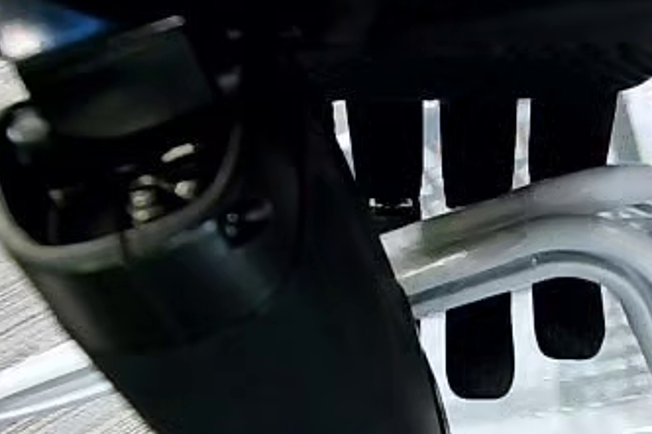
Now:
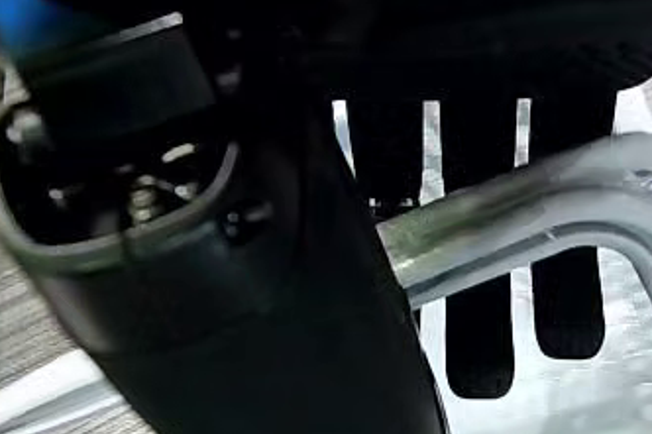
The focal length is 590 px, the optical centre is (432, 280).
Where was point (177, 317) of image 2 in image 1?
on the gripper
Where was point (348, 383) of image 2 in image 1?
on the gripper
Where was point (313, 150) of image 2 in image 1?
on the gripper
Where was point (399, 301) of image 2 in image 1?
on the gripper
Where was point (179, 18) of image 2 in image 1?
on the gripper
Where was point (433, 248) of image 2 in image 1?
moved
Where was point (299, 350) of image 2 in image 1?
on the gripper
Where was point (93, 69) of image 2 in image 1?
on the gripper
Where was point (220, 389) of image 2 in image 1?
on the gripper
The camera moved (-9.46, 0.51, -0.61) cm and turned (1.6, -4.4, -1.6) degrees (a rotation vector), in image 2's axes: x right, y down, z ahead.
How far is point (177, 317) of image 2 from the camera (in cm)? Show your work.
Match in image 1: it moves with the camera, so can't triangulate
Depth by eye ≈ 5.8 cm
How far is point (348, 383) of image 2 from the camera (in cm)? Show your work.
Match in image 1: it moves with the camera, so can't triangulate
Depth by eye ≈ 7.0 cm
